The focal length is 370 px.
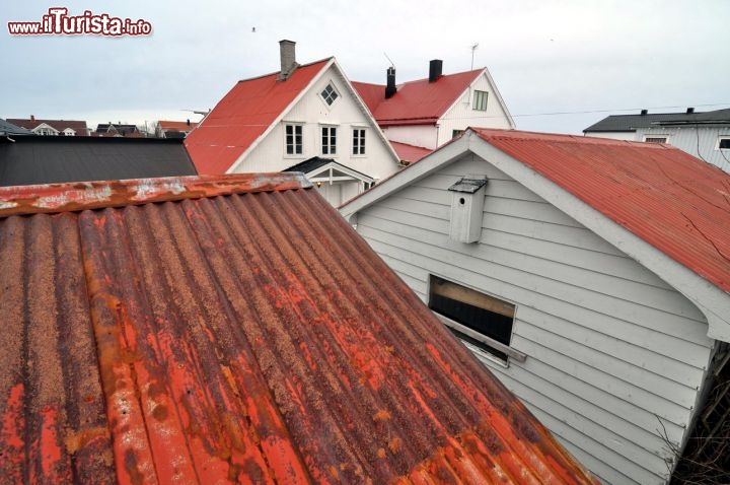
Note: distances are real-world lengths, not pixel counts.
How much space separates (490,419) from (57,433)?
1768 millimetres

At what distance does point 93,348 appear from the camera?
1478 millimetres

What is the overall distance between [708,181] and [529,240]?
13.2 ft

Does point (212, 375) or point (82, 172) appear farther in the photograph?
point (82, 172)

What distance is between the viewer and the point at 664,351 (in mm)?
3174

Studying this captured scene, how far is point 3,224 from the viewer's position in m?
1.83

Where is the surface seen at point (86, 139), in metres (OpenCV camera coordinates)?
(-4.89, -1.81, 6.51)

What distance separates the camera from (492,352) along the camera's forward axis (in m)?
4.72

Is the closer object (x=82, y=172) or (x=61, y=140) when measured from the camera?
(x=82, y=172)

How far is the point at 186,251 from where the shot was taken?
6.75 feet

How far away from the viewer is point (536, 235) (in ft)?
13.1

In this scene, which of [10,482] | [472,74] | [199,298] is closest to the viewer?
[10,482]

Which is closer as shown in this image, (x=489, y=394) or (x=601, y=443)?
(x=489, y=394)

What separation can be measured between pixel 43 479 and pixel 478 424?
5.45 ft

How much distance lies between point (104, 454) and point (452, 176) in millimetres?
4243

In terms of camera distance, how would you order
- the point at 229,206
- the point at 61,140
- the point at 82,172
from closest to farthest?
1. the point at 229,206
2. the point at 82,172
3. the point at 61,140

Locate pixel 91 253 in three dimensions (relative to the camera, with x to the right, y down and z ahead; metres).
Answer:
(-1.36, 0.05, 1.84)

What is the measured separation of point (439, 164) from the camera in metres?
4.65

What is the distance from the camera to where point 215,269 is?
2.03 meters

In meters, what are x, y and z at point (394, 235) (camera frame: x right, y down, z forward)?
(0.46, -0.10, 5.67)

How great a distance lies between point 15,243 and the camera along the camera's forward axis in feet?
5.77

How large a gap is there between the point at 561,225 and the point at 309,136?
43.9ft

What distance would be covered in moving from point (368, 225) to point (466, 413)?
14.8 ft
